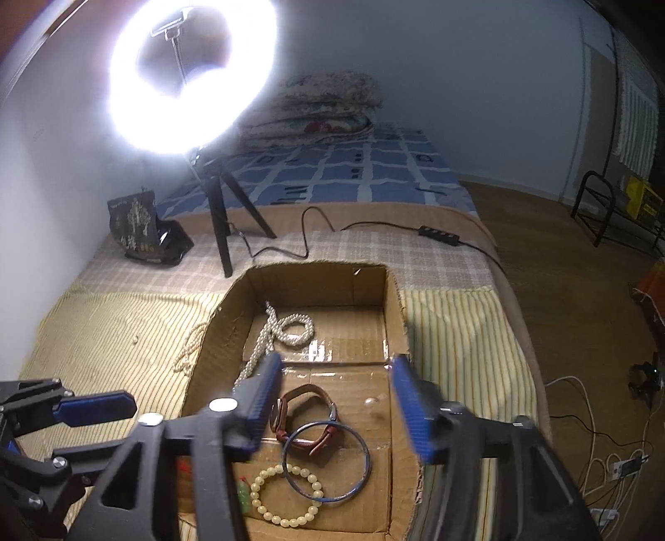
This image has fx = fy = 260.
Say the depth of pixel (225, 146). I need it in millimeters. About 973mm
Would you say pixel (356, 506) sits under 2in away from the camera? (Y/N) N
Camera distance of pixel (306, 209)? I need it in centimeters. About 49.7cm
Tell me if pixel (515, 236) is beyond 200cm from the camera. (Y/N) N
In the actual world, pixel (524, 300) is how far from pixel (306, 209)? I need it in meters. About 0.783m
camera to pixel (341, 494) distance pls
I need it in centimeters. About 15.9cm
